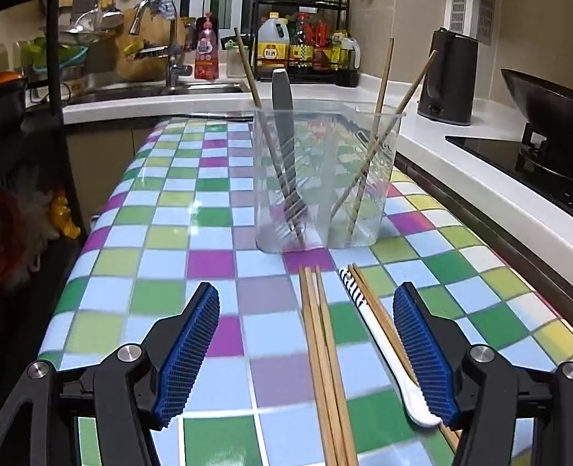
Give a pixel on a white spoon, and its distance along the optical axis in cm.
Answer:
(394,365), 23.0 cm

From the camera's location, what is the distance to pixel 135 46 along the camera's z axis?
3.232 ft

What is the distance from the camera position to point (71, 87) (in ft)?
3.40

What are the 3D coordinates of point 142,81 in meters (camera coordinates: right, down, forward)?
(-0.615, -0.615, 1.204)

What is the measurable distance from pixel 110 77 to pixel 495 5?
61.41 inches

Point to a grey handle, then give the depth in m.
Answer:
(284, 114), 0.282 m

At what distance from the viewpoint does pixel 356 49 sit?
1.10m

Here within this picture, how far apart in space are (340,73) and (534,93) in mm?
894

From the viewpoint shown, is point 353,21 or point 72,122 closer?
point 72,122

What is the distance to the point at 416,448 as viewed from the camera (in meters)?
0.18

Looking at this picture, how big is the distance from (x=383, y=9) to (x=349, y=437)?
123.2 centimetres

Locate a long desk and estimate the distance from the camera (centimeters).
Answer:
[155, 300], 28.5 centimeters

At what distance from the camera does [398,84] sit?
1.04 meters

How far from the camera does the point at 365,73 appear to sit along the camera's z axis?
3.808ft

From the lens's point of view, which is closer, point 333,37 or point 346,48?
point 346,48

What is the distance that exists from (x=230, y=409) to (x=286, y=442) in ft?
0.14

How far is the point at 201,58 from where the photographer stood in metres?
1.20

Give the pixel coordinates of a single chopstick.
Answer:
[247, 71]

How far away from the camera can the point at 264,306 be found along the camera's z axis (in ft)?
0.97

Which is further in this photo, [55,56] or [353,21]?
[353,21]

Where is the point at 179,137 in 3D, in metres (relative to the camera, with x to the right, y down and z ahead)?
(-0.232, -0.201, 0.676)

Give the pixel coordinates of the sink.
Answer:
[155,90]
